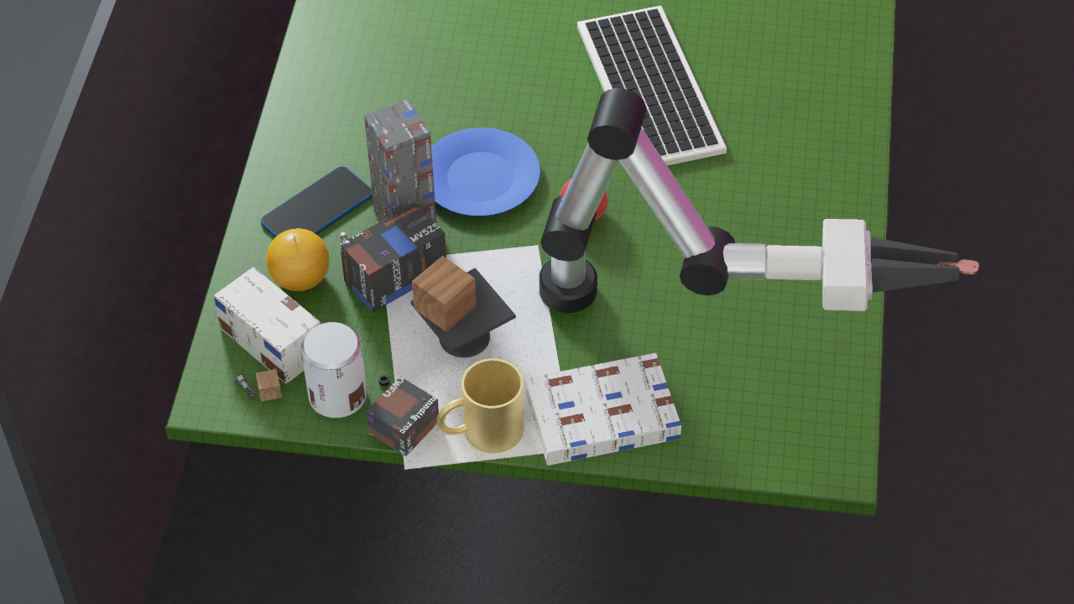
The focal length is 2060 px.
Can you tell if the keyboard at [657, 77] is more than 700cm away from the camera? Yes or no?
No.
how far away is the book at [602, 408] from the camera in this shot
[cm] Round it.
257cm.
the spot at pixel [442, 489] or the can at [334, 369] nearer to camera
The can at [334, 369].
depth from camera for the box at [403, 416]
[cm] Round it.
254cm.
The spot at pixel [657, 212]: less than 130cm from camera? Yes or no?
No.
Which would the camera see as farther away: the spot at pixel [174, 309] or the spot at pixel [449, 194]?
The spot at pixel [174, 309].
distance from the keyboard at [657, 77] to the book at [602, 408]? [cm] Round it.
60cm.
